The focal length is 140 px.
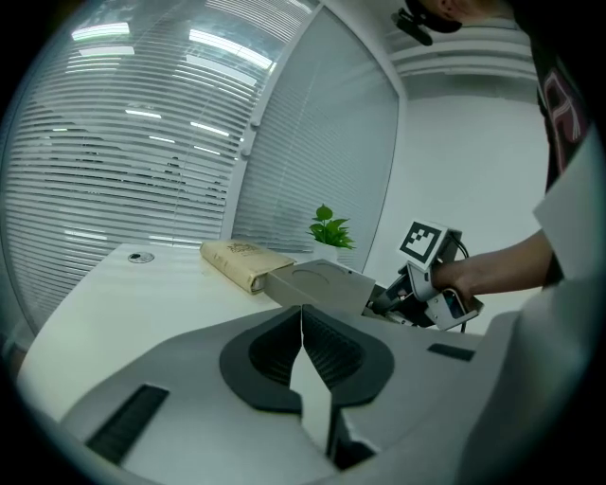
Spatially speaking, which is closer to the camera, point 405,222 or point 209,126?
point 209,126

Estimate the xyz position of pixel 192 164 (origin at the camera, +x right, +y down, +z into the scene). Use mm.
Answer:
(-318, -223, 324)

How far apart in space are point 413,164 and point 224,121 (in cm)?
134.2

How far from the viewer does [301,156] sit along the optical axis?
53.8cm

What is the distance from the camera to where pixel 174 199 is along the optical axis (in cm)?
32.1

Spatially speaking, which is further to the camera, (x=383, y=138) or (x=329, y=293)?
(x=383, y=138)

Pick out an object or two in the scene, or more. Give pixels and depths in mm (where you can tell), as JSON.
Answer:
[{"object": "grey cardboard box", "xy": [317, 283], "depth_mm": 276}, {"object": "desk", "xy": [141, 302]}]

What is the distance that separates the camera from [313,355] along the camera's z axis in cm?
8.8

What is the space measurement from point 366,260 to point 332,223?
815mm

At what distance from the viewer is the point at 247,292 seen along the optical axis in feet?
0.870

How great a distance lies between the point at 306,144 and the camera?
20.89 inches

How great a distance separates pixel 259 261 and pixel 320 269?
15.4 cm

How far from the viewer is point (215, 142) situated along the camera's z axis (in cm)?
34.0

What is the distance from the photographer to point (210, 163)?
1.162 feet

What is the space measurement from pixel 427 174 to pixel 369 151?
1.880ft

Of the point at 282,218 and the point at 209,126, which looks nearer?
the point at 209,126

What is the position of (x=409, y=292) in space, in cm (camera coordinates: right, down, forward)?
(16.4, 7.9, 18.3)

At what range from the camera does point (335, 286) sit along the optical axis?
0.280 m
